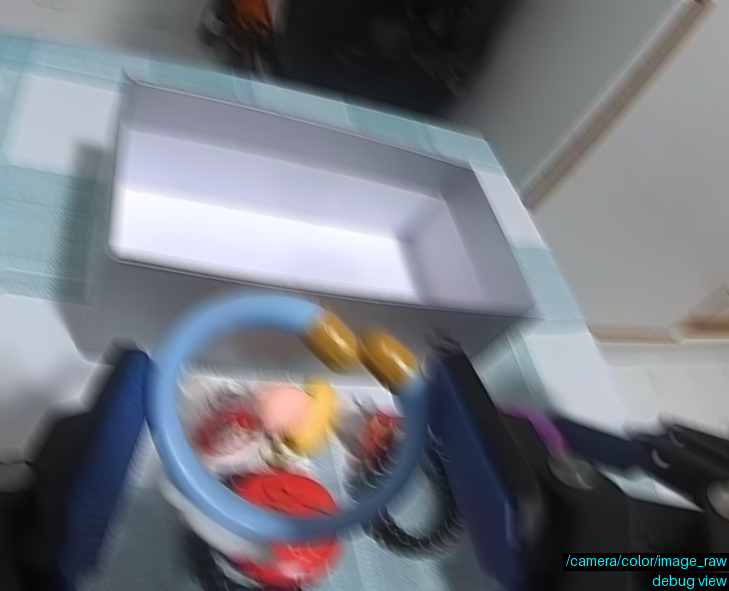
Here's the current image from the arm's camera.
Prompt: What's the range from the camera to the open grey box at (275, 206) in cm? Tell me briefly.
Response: 28.4cm from the camera.

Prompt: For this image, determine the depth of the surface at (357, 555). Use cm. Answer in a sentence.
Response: I'd estimate 20.6cm.

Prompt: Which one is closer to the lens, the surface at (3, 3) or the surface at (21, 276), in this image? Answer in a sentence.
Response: The closer one is the surface at (21, 276).

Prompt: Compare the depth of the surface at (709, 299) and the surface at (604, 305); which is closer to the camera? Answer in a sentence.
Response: The nearer one is the surface at (604, 305).

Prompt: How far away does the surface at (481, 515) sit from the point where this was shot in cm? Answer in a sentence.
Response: The surface at (481, 515) sits about 8.4cm away.

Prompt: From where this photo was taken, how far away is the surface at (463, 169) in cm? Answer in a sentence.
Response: That's 29.6cm.

